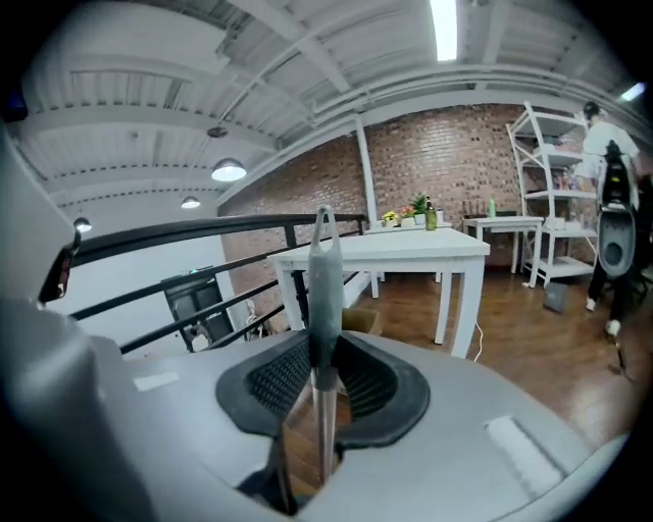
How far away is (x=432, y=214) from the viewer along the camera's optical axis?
66.2cm

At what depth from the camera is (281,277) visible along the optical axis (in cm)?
67.2

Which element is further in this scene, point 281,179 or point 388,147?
point 281,179

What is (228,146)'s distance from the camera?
7.672ft

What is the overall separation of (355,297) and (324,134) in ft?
8.080

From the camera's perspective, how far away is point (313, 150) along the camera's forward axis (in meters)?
2.261

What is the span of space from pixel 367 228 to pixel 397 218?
0.667 metres

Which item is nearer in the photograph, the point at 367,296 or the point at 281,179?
the point at 367,296

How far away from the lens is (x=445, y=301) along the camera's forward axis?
27.14 inches

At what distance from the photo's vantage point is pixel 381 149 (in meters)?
1.714

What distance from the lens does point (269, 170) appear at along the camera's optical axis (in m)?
2.839

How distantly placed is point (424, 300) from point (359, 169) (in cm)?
185.9

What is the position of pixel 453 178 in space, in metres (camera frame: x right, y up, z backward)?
(1.449, 0.945, -1.359)

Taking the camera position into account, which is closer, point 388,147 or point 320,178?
point 388,147

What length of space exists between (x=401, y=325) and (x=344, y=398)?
0.669 m

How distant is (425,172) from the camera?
151.4cm

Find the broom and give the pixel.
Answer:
(324,285)

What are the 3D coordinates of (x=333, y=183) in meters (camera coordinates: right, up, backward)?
(0.083, 1.211, -2.244)
